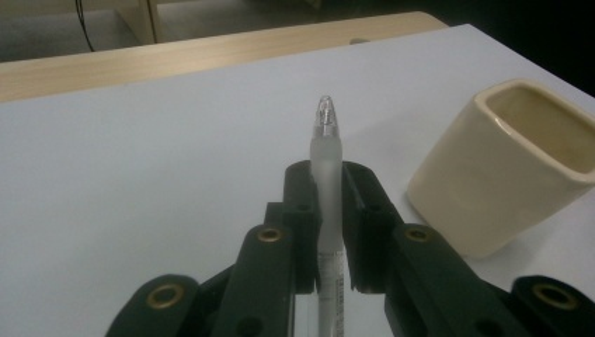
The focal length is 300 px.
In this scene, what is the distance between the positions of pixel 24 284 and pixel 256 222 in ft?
0.46

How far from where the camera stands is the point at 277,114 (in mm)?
307

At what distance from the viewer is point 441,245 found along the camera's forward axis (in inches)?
2.65

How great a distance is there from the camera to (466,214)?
211mm

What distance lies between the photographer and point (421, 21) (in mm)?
594

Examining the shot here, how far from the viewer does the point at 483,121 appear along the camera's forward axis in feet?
0.59

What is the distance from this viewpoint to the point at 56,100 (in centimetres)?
26.6

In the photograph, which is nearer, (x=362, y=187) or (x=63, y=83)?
(x=362, y=187)

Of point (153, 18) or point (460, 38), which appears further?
point (153, 18)

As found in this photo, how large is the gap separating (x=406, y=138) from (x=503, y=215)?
0.14m

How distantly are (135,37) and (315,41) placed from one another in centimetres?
137.7

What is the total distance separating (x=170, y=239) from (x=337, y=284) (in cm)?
15.2

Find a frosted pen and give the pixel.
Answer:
[326,211]

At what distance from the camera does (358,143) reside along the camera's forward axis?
0.30m

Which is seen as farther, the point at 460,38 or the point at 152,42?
the point at 152,42

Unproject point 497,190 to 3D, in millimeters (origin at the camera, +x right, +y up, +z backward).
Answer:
(125, -14, -188)

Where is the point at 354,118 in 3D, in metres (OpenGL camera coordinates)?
(0.062, 0.052, -0.325)

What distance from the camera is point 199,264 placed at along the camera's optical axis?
0.650ft
